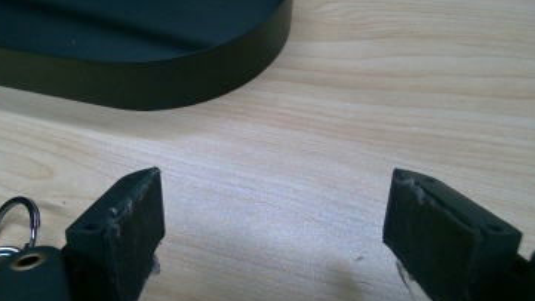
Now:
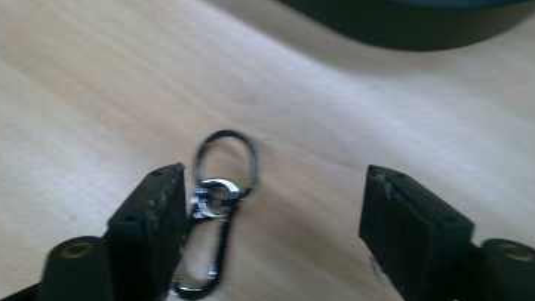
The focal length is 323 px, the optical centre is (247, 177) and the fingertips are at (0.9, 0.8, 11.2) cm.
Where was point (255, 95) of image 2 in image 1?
[51, 170]
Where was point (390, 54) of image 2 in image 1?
[168, 111]
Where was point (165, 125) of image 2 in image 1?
out of view
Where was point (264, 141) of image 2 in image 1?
[58, 204]
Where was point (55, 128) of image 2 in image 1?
out of view
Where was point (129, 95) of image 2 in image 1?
out of view
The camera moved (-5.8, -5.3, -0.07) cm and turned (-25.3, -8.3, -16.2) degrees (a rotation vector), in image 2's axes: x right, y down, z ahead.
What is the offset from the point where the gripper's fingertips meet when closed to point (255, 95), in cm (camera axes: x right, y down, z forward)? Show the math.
Same point in image 1: (51, 170)
Lens distortion: small
With the camera's turn undone = (51, 170) rotated by (25.3, 8.3, 16.2) degrees = (118, -31)
Shift in x = 118 − 255 = -137 px
Pixels from centre = 118 − 247 = -129 px
Depth = (focal length × move right − pixels from centre × move ahead) / shift = (323 × (-5.8) − (-129) × (-0.07)) / (-137) = (-1873.4 − 9.03) / (-137) = -1882.43 / (-137) = 13.7 cm
Right of the camera = (x − centre x) × depth / focal length = (255 − 247) × 13.7 / 323 = 0.3 cm
Down from the camera = (y − centre y) × depth / focal length = (95 − 177) × 13.7 / 323 = -3.5 cm
Offset = (right, down, depth) − fingertips = (0.3, -3.5, 13.7) − (0.9, 0.8, 11.2) = (-0.6, -4.3, 2.5) cm
Between the fingers? no
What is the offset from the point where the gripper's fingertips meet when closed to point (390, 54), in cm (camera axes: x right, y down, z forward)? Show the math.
Same point in image 1: (168, 111)
Lens distortion: small
With the camera's turn undone = (168, 111) rotated by (25.3, 8.3, 16.2) degrees = (253, -78)
Shift in x = 253 − 390 = -137 px
Pixels from centre = 253 − 247 = 6 px
Depth = (focal length × move right − pixels from centre × move ahead) / shift = (323 × (-5.8) − 6 × (-0.07)) / (-137) = (-1873.4 − (-0.42)) / (-137) = -1872.98 / (-137) = 13.7 cm
Right of the camera = (x − centre x) × depth / focal length = (390 − 247) × 13.7 / 323 = 6.1 cm
Down from the camera = (y − centre y) × depth / focal length = (54 − 177) × 13.7 / 323 = -5.2 cm
Offset = (right, down, depth) − fingertips = (6.1, -5.2, 13.7) − (0.9, 0.8, 11.2) = (5.2, -6.0, 2.5) cm
Between the fingers? no
